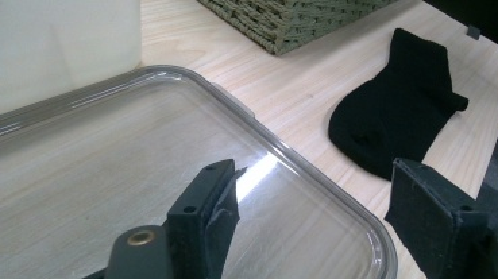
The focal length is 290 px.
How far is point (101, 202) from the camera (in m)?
0.143
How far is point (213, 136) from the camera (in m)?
0.187
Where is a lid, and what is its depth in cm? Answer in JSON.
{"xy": [108, 147], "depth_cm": 16.2}
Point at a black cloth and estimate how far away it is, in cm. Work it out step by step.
Location: (390, 117)
Edges: (368, 81), (436, 132)
Span in the image = √((436 - 368)² + (132 - 81)²) = 85 px
Actual span ≈ 7.7 cm
Distance from the camera = focal length × actual span / span in the image = 290 × 7.7 / 85 = 26.3 cm
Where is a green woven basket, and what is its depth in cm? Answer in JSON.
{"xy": [282, 23], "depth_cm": 24.0}
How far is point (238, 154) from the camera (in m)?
0.185
